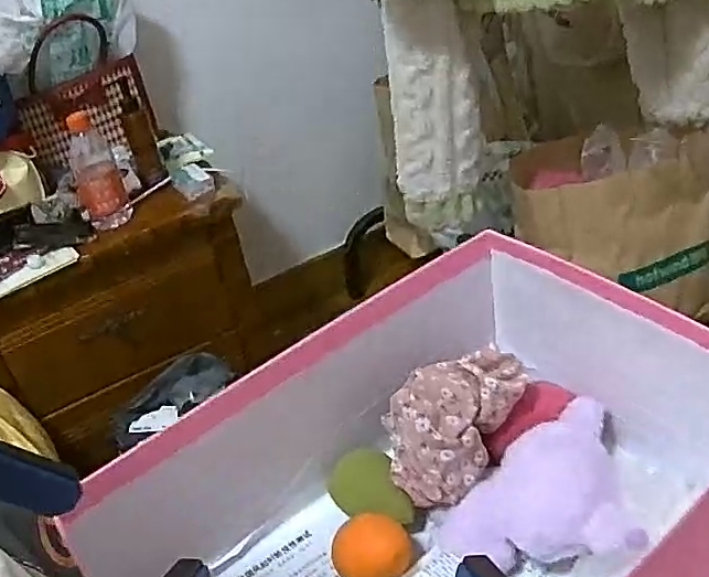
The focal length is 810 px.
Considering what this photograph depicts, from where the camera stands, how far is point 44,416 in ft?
3.749

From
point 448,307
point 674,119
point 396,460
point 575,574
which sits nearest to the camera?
point 575,574

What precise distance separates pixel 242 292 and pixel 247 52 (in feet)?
1.671

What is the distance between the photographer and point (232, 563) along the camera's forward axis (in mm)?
421

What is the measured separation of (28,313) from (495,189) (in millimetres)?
731

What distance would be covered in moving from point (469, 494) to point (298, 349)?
112 mm

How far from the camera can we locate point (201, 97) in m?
1.466

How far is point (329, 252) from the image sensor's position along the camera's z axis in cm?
175.2

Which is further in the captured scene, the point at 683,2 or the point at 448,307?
the point at 683,2

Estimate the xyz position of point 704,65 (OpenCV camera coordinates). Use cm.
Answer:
(52.1, -34.6, 112.8)

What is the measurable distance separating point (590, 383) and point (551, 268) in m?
0.070

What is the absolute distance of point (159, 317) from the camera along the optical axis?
3.843ft

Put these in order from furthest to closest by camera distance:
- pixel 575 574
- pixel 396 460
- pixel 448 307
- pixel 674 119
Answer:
pixel 674 119, pixel 448 307, pixel 396 460, pixel 575 574

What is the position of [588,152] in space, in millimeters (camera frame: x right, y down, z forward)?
(351, -210, 1198)

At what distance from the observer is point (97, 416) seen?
118.3 cm

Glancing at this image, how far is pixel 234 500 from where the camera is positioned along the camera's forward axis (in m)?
0.409

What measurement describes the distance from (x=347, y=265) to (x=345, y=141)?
26.8 cm

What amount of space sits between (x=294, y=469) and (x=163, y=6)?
45.08 inches

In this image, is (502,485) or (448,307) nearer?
(502,485)

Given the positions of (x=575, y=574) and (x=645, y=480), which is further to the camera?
(x=645, y=480)

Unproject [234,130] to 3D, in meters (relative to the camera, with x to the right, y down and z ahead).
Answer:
(-0.225, -0.302, 1.531)

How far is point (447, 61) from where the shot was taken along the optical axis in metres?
0.982

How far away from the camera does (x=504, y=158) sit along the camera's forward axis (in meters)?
1.314
